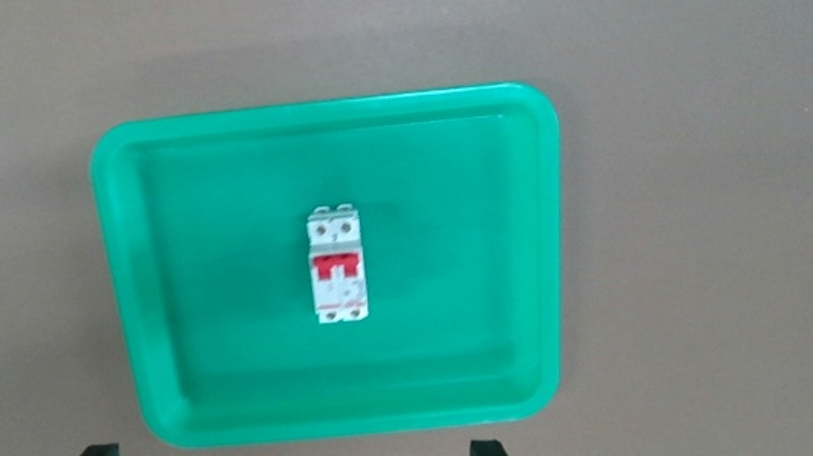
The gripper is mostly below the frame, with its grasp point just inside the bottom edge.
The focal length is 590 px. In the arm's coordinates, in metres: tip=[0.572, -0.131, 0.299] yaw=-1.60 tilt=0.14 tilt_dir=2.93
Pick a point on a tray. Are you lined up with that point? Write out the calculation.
Tray: pixel (447, 172)
Spot straight below the gripper: (324, 226)
Offset right in the image ≈ 0.092 m
Offset up in the image ≈ 0.033 m
Image right, in the arm's axes = (cos(yaw), sin(yaw)) = (cos(-1.60), sin(-1.60)) = (-0.029, -1.000)
Image up, in the arm's axes = (-sin(yaw), cos(yaw)) = (1.000, -0.029)
Move = offset right × image right + offset up × image up = 0.092 × (-0.029, -1.000) + 0.033 × (1.000, -0.029) = (0.030, -0.093) m
Goal = tip + move = (0.572, -0.131) + (0.030, -0.093) = (0.602, -0.224) m
Length of the move = √(0.030² + (-0.093)²) = 0.098 m
Lined up (within 0.02 m)? 0.098 ≥ 0.02, so no
